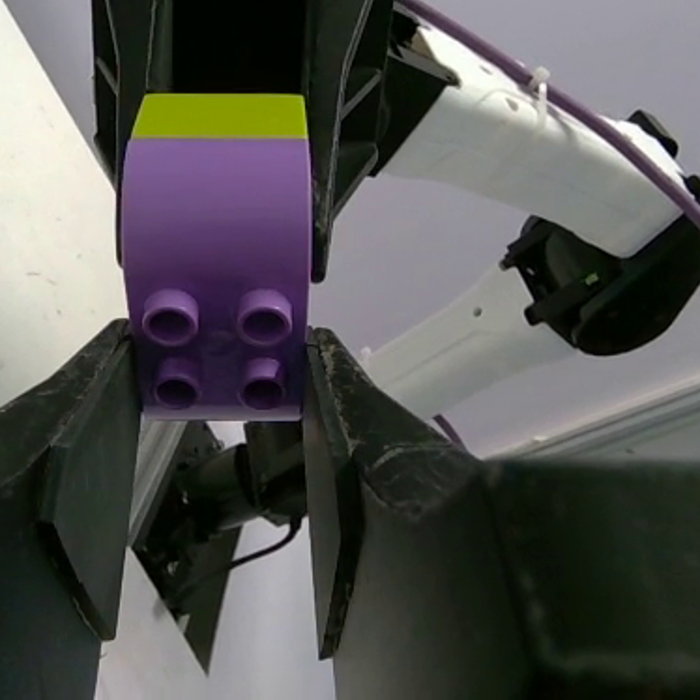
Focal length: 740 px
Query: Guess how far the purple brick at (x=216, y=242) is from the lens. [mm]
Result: Its depth is about 125 mm.
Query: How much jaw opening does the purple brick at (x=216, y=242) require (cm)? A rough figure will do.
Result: It measures about 3 cm.
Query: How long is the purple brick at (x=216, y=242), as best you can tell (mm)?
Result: That's around 55 mm.
